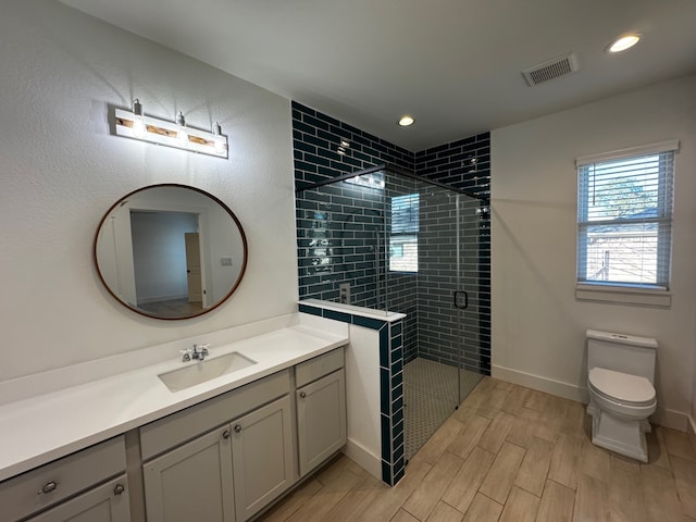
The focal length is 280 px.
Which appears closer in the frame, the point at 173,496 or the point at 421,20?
the point at 173,496

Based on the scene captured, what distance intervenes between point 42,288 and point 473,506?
8.19ft

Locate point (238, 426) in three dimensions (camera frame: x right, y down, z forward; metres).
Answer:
(-0.54, 0.82, 1.38)

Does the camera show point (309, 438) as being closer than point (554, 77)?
Yes

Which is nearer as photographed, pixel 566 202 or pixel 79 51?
pixel 79 51

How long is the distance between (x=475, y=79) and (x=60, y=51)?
2428 millimetres

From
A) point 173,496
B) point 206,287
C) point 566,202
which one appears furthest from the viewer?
point 566,202

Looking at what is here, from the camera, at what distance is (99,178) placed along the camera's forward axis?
56.2 inches

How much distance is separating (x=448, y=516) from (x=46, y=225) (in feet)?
8.28

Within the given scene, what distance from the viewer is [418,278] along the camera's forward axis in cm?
260

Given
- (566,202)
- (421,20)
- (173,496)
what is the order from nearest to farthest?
1. (173,496)
2. (421,20)
3. (566,202)

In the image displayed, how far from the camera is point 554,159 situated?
2.58 metres

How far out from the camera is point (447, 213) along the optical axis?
2.68 m

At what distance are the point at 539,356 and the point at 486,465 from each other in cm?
137

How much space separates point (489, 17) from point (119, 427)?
2527 mm

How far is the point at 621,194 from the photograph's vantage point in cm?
229

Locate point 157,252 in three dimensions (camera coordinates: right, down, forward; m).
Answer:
(-1.11, -0.05, 1.62)

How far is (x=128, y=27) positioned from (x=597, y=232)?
11.8 feet

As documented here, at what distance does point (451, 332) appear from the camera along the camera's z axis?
2.86m

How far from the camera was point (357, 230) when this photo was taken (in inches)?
101

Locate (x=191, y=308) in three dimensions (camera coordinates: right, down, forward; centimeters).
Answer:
(-97, 30, 174)

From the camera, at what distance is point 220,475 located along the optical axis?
1.32 m

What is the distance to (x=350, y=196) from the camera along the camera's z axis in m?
2.37
